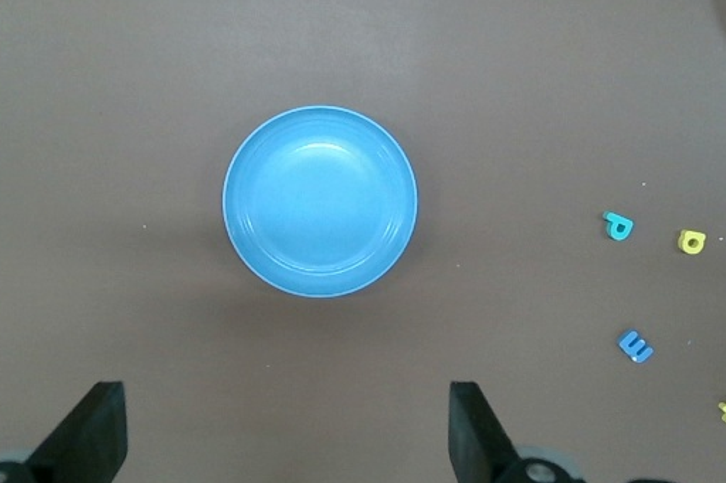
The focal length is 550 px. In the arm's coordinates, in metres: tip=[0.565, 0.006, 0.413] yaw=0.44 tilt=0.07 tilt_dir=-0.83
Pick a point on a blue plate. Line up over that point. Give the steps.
Blue plate: at (321, 186)
Where the gripper would land: (306, 185)
Offset right in the image ≈ 0.015 m
Offset up in the image ≈ -0.001 m
Image right, in the arm's axes = (cos(yaw), sin(yaw)) = (cos(0.44), sin(0.44)) = (0.905, 0.426)
Image up, in the arm's axes = (-sin(yaw), cos(yaw)) = (-0.426, 0.905)
Move = offset right × image right + offset up × image up = 0.015 × (0.905, 0.426) + (-0.001) × (-0.426, 0.905) = (0.014, 0.005) m
Target = tip + move = (0.565, 0.006) + (0.014, 0.005) = (0.579, 0.011) m
Length of the move = √(0.014² + 0.005²) = 0.015 m
Already lined up (within 0.02 m)? 0.015 < 0.02, so yes
